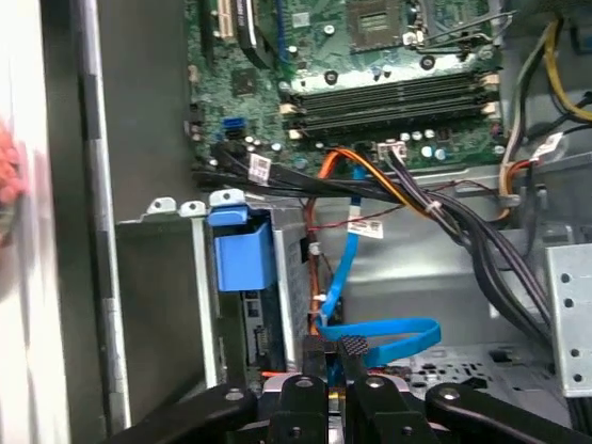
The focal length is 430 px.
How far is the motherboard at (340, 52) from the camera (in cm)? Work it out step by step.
Real span ≈ 25.1 cm
Opposite edges: (189, 52), (498, 52)
Apparent span = 498 - 189 = 309 px
Distance = focal length × real span / apparent span = 430 × 25.1 / 309 = 34.9 cm
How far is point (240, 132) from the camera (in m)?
0.344
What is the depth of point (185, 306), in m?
0.312
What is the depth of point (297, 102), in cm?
32.8
